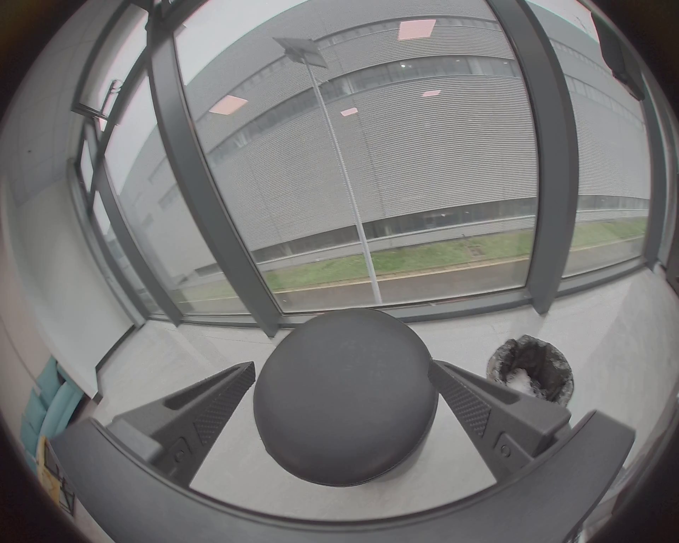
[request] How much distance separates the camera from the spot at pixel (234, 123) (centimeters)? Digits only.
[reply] 58
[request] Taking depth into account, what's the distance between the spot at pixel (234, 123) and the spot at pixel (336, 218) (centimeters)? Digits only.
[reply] 62
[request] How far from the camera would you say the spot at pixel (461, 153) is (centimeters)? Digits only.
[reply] 50
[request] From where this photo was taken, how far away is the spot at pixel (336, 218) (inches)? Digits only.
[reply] 29
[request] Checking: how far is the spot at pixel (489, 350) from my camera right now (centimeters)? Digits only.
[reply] 58
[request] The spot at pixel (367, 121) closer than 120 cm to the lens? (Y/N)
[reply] Y
